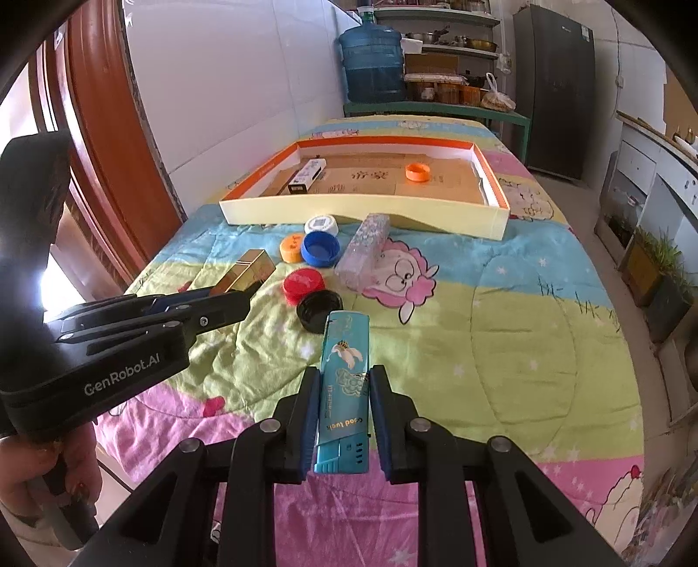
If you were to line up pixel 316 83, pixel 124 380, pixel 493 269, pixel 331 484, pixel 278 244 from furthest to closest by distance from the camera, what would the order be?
pixel 316 83, pixel 278 244, pixel 493 269, pixel 331 484, pixel 124 380

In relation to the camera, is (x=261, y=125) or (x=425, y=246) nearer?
(x=425, y=246)

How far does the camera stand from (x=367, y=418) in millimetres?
106

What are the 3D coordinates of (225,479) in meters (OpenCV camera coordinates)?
(-0.036, 0.052, 0.061)

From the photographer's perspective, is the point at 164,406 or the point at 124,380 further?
the point at 164,406

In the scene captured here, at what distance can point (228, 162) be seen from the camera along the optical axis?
1.269 ft

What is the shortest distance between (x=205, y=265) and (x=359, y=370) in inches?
7.99

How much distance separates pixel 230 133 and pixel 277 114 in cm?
18.7

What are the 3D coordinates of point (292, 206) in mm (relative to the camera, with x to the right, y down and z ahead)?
(-52, -96, 246)

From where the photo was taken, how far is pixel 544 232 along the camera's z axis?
0.217m

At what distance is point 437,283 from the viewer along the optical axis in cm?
18.7

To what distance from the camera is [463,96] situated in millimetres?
807

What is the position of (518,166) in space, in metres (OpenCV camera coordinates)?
(0.292, -0.235, 0.342)

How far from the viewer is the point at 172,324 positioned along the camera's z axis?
0.293 feet

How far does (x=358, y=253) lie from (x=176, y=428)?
0.177 meters

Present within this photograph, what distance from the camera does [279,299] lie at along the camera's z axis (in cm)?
19.5

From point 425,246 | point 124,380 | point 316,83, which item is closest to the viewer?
point 124,380

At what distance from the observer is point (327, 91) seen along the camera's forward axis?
0.734 m

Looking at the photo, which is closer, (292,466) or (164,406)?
(292,466)

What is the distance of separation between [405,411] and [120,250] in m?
0.399

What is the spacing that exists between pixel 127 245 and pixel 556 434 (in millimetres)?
466

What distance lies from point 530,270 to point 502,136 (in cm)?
247.2

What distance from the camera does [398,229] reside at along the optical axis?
0.770ft
